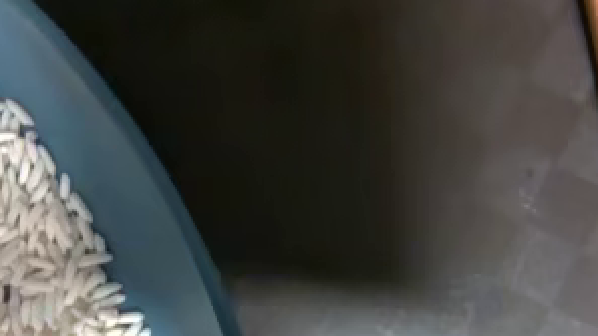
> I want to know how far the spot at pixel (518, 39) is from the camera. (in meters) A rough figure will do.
0.13 m
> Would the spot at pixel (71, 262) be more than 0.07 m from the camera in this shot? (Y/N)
Y
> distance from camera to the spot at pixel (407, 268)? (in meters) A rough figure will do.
0.13 m
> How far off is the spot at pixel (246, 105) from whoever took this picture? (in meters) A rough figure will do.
0.13 m
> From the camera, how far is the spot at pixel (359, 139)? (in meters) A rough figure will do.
0.13 m
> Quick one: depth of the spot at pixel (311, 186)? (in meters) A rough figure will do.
0.13 m
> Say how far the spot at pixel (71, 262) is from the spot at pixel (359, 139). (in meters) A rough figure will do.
0.06 m
